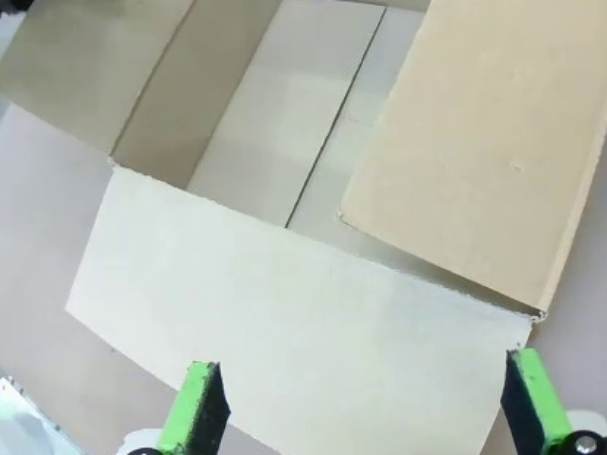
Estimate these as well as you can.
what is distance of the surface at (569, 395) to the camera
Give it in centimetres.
The camera is 31.7 centimetres from the surface at (569, 395).
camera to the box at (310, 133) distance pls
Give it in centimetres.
Approximately 48.2 centimetres.
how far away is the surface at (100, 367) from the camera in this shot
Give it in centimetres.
It's 50.8 centimetres away.
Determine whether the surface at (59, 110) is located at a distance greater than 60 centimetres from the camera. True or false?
false
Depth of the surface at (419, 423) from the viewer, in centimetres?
Its depth is about 26.7 centimetres.
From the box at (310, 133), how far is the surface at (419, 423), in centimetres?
I'd say 29.2 centimetres.
